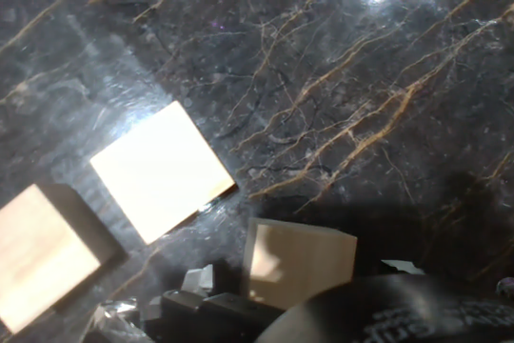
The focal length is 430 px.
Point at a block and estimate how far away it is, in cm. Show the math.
Position in the image: (31, 252)
Endpoints: (2, 209), (67, 292)
Apparent size = √((67 - 2)² + (292 - 209)²) = 105 px
Real size ≈ 4.8 cm
Depth = focal length · real size / apparent size = 430 · 4.8 / 105 = 19.7 cm
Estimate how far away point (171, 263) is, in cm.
24.9
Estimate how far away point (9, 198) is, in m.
0.247
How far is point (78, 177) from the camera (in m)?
0.249
